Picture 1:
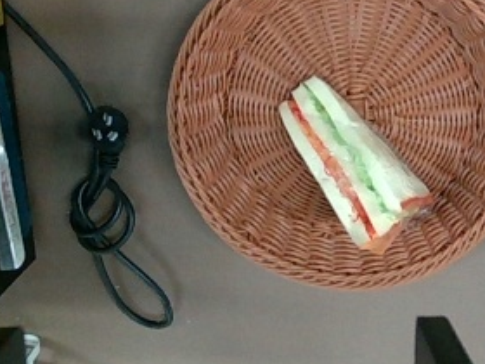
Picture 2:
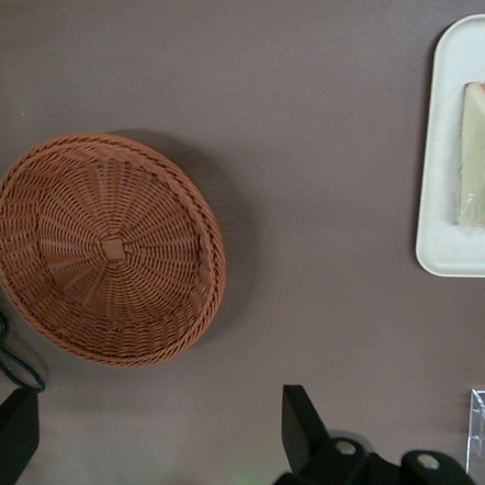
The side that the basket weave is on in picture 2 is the left.
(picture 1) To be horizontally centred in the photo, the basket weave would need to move left.
